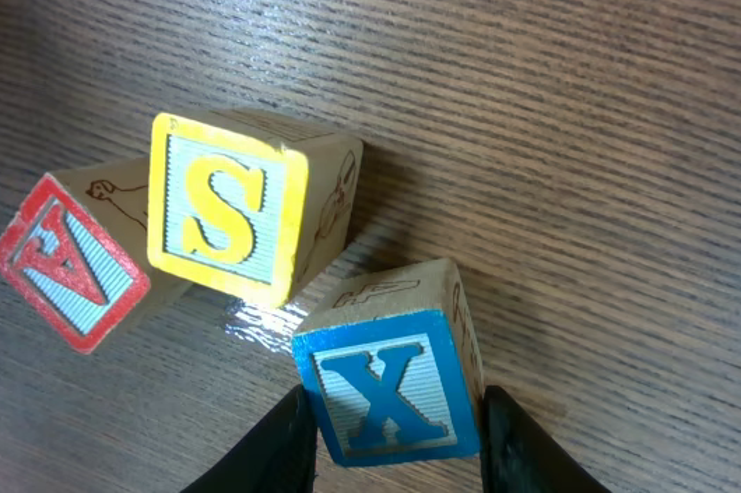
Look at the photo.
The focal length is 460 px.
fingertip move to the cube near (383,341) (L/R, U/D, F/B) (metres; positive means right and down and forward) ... (-0.003, -0.022, -0.007)
